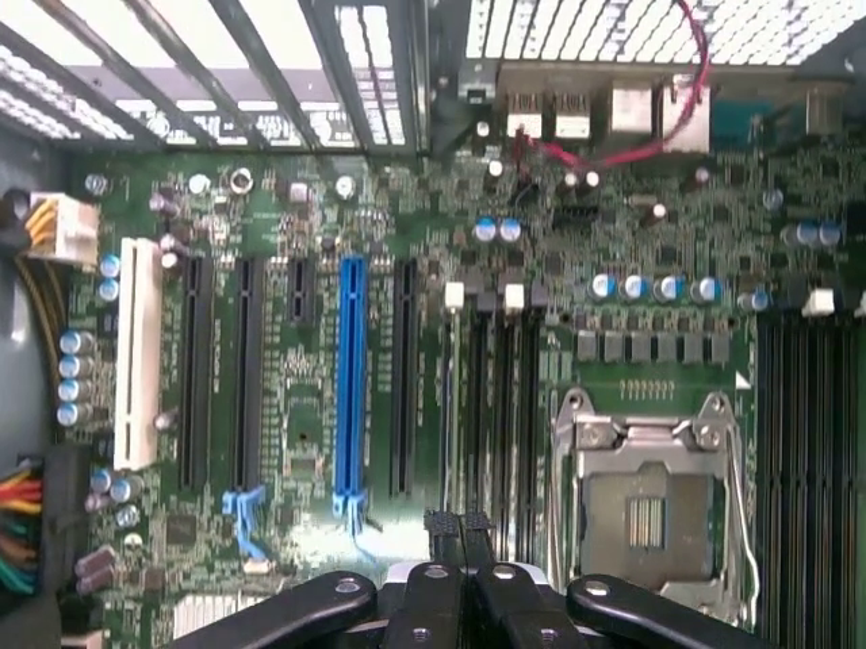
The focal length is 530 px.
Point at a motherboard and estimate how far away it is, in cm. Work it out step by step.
Position in the image: (347, 350)
Endpoints: (80, 402), (765, 388)
Size in pixels = √((765 - 80)² + (402 - 388)²) = 685 px
Physical size ≈ 27.5 cm
Depth = focal length · physical size / size in pixels = 530 · 27.5 / 685 = 21.3 cm
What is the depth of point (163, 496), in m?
0.21
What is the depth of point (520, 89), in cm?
19.5
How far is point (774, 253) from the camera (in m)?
0.21
